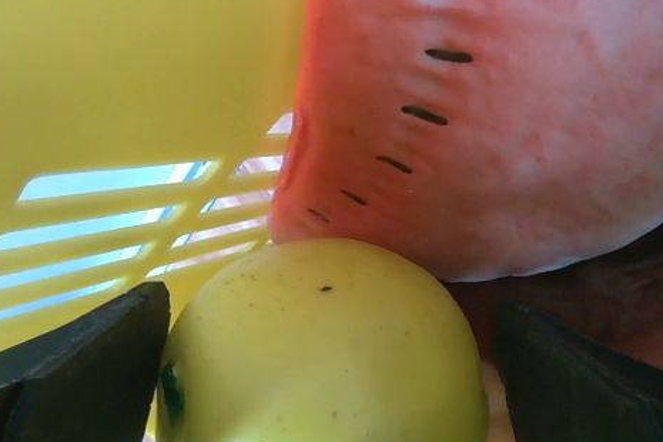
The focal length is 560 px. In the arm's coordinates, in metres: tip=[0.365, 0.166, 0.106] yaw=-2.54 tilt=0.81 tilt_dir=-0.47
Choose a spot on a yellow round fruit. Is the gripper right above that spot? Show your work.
Yellow round fruit: at (322, 405)
Going straight down, the gripper lands at: (331, 305)
Error right in the picture ≈ 0.022 m
Error up in the picture ≈ -0.004 m
Picture right, in the arm's axes = (cos(yaw), sin(yaw)) = (cos(-2.54), sin(-2.54)) = (-0.824, -0.566)
Picture up, in the arm's axes = (-sin(yaw), cos(yaw)) = (0.566, -0.824)
Move = error right * picture right + error up * picture up = 0.022 * (-0.824, -0.566) + (-0.004) * (0.566, -0.824) = (-0.020, -0.009) m
Target = tip + move = (0.365, 0.166) + (-0.020, -0.009) = (0.345, 0.157) m
Length of the move = sqrt((-0.020)^2 + (-0.009)^2) = 0.022 m
Lined up (within 0.02 m)? 0.022 >= 0.02, so no
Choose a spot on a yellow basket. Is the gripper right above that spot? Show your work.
Yellow basket: at (83, 52)
Going straight down, the gripper lands at: (331, 305)
Error right in the picture ≈ -0.006 m
Error up in the picture ≈ 0.056 m
Picture right, in the arm's axes = (cos(yaw), sin(yaw)) = (cos(-2.54), sin(-2.54)) = (-0.824, -0.566)
Picture up, in the arm's axes = (-sin(yaw), cos(yaw)) = (0.566, -0.824)
Move = error right * picture right + error up * picture up = -0.006 * (-0.824, -0.566) + 0.056 * (0.566, -0.824) = (0.037, -0.043) m
Target = tip + move = (0.365, 0.166) + (0.037, -0.043) = (0.402, 0.123) m
Length of the move = sqrt(0.037^2 + (-0.043)^2) = 0.057 m
Lined up (within 0.02 m)? 0.057 >= 0.02, so no
